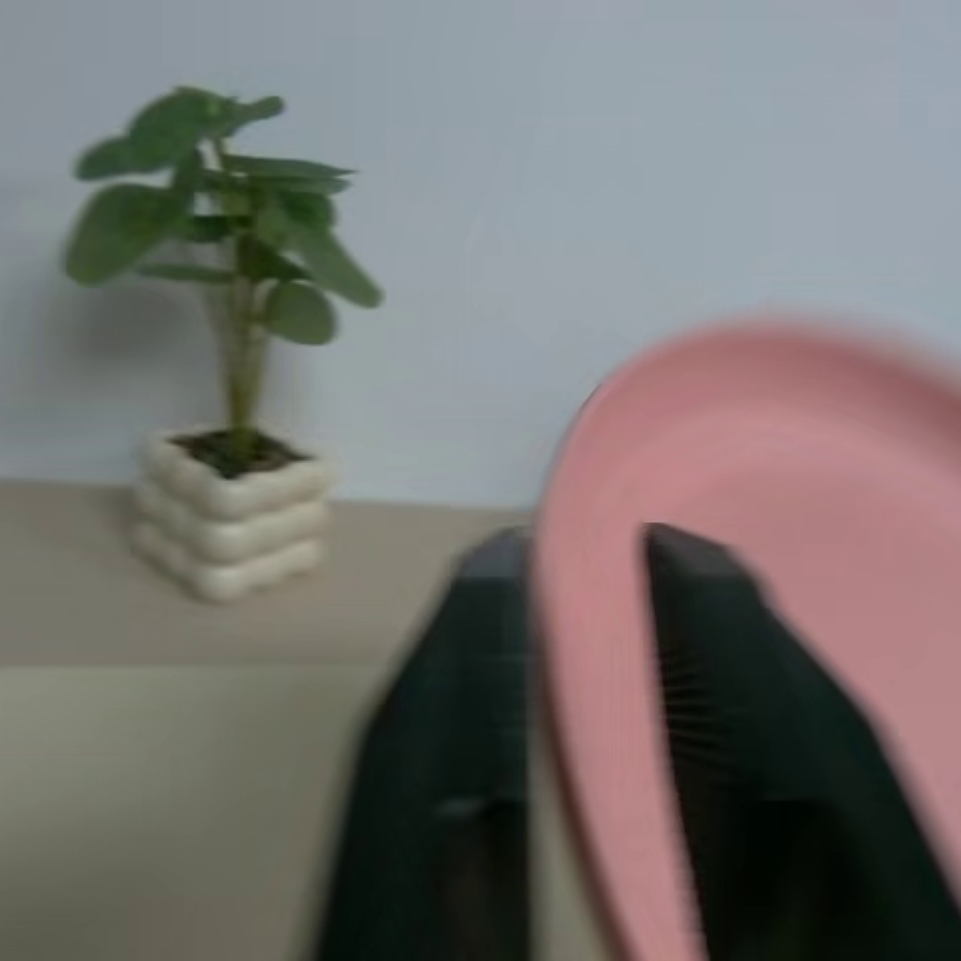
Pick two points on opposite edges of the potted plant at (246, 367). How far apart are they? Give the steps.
Physical size ~ 28.2 cm
Endpoints: (175, 91), (299, 571)
Size in the image = sqrt((299 - 175)**2 + (571 - 91)**2) = 496 px
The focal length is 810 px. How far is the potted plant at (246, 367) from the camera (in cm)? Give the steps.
Depth = focal length * physical size / size in the image = 810 * 28.2 / 496 = 46.1 cm
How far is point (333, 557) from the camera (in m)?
0.563
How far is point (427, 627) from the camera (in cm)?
7.7
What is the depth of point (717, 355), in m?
0.178
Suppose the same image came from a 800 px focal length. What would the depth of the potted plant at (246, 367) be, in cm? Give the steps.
Depth = focal length * physical size / size in the image = 800 * 28.2 / 496 = 45.5 cm
